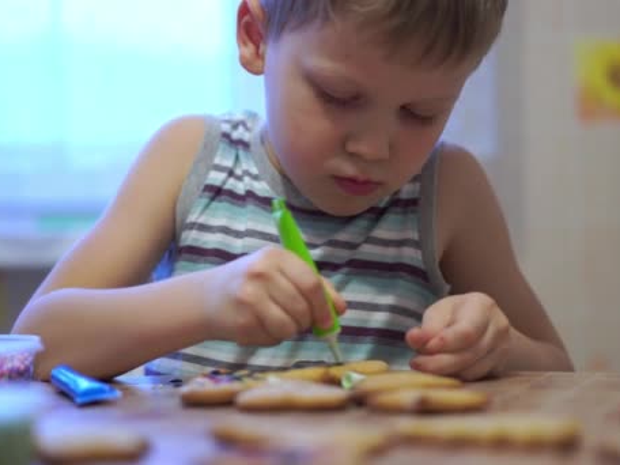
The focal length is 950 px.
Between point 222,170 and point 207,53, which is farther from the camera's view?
point 207,53

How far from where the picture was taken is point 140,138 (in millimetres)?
1966

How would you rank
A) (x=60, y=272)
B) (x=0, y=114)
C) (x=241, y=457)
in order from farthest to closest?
(x=0, y=114) > (x=60, y=272) > (x=241, y=457)

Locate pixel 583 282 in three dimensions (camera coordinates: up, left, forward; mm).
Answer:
(-100, -552, 1920)

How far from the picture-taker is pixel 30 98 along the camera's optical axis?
6.35 ft

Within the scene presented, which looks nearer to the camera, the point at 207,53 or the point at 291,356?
the point at 291,356

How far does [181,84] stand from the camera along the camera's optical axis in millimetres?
1986

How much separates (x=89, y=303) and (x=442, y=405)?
43 cm

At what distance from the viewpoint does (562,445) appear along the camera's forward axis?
54 centimetres

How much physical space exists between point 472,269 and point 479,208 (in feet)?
0.26

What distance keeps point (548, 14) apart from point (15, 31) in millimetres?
1072

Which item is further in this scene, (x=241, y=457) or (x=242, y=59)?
(x=242, y=59)

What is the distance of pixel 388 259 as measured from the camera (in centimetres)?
117

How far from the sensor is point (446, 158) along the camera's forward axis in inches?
48.3

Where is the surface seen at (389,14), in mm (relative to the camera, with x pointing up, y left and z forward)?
(211, -77, 921)

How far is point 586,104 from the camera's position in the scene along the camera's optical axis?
1.92 metres

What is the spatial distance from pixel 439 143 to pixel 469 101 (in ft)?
2.36

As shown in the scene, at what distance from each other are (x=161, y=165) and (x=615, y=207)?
111 centimetres

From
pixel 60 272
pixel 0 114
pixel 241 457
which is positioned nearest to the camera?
pixel 241 457

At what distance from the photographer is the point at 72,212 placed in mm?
1987

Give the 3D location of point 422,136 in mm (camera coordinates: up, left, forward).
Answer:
(101, -118, 1005)

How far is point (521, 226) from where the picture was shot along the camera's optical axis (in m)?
1.91

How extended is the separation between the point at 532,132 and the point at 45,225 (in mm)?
1010
